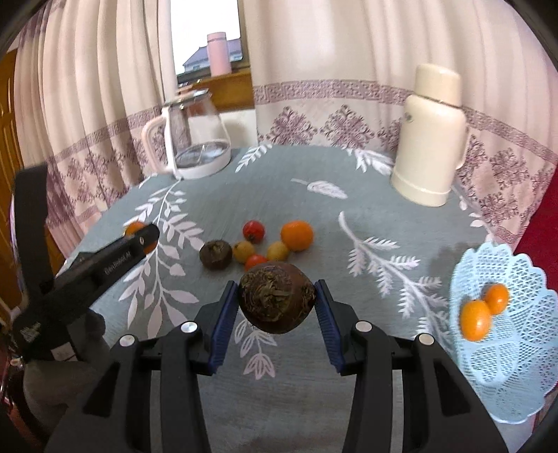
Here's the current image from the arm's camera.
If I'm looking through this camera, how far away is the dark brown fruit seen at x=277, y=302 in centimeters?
10.2
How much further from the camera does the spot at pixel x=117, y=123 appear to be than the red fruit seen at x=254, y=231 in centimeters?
28.1
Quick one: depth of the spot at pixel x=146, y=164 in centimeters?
65.5
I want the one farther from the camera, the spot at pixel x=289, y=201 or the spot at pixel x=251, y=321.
spot at pixel x=289, y=201
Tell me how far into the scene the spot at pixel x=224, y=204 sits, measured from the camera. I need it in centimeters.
35.6
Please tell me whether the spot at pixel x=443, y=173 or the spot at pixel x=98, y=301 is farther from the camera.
spot at pixel x=443, y=173
